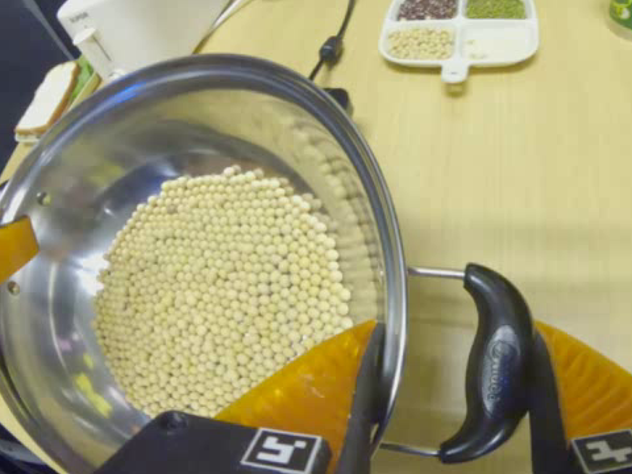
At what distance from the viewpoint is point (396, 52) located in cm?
36.6

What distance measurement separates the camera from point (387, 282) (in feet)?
0.47

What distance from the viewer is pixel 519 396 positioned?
112 millimetres

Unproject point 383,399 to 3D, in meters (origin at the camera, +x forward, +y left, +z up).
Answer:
(0.124, -0.017, -0.059)

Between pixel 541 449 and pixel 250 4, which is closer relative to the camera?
pixel 541 449

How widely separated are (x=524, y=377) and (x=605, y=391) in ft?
0.10

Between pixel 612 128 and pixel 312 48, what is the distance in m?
0.33

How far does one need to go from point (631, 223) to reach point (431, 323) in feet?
0.55

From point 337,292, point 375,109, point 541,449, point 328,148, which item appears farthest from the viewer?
point 375,109

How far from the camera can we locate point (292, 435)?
0.09m

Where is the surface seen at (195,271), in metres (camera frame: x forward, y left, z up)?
(0.257, 0.076, -0.026)

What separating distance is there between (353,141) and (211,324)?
0.490ft

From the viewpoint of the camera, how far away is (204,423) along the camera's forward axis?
0.298 feet

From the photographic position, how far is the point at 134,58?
42.4cm

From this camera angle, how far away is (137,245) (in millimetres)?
279

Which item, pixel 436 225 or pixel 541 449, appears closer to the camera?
pixel 541 449

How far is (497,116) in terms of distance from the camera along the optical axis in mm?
318

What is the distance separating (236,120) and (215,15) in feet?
1.29

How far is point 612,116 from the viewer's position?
10.89 inches

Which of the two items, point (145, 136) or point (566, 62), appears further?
point (566, 62)

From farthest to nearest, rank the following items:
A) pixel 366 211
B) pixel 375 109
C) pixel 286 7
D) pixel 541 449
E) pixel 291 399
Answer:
pixel 286 7 > pixel 375 109 > pixel 366 211 > pixel 291 399 > pixel 541 449

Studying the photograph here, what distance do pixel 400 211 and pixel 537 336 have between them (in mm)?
198

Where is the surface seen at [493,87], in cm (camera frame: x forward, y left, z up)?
(33.2, -15.6, 15.3)
